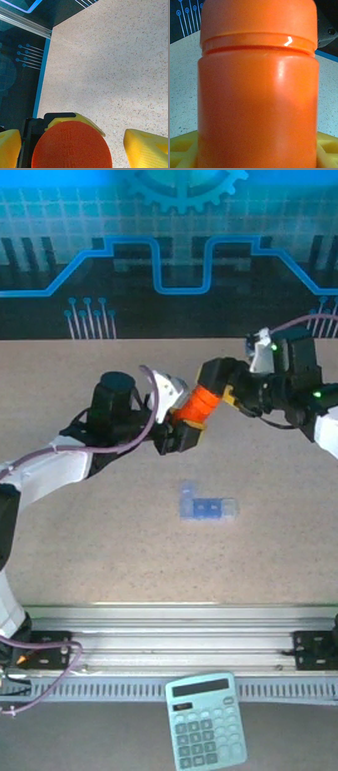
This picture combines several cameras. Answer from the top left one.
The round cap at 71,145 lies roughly 0.011 m from the fingertips.
